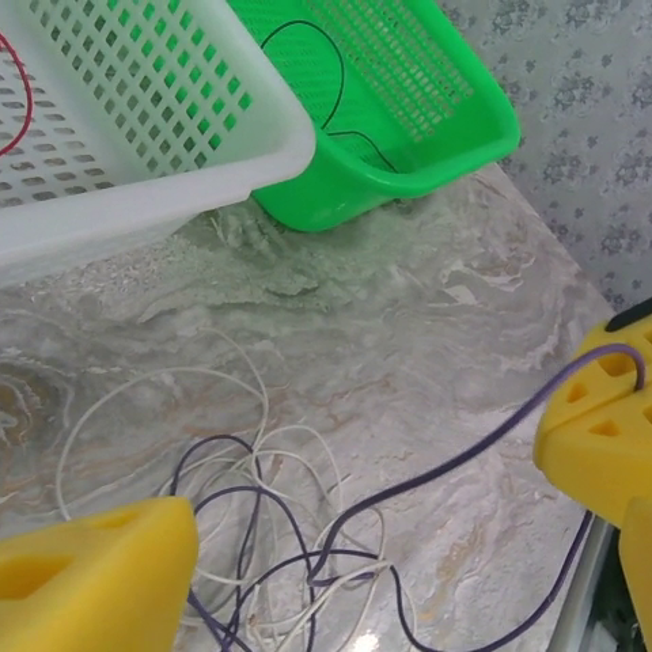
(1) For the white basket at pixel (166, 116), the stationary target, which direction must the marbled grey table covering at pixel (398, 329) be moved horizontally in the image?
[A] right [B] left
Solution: B
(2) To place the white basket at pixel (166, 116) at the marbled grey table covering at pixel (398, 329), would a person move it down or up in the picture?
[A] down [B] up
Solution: A
